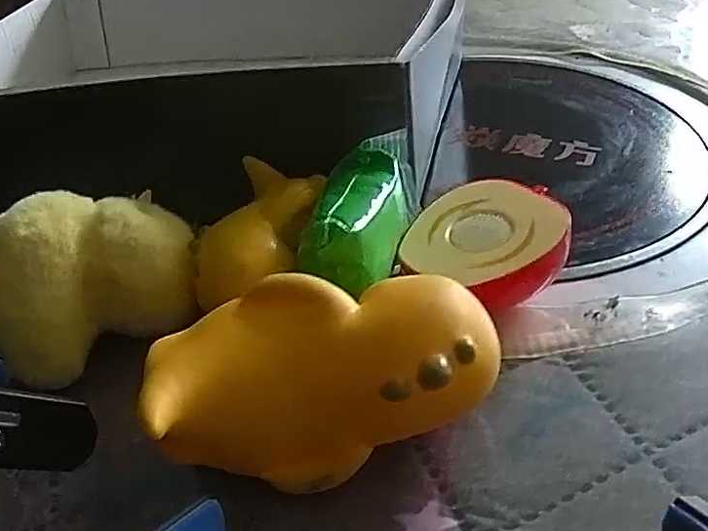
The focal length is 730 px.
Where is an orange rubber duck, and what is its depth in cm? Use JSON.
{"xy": [326, 388], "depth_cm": 17.1}
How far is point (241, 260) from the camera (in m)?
0.219
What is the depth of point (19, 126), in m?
0.265
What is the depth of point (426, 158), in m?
0.300
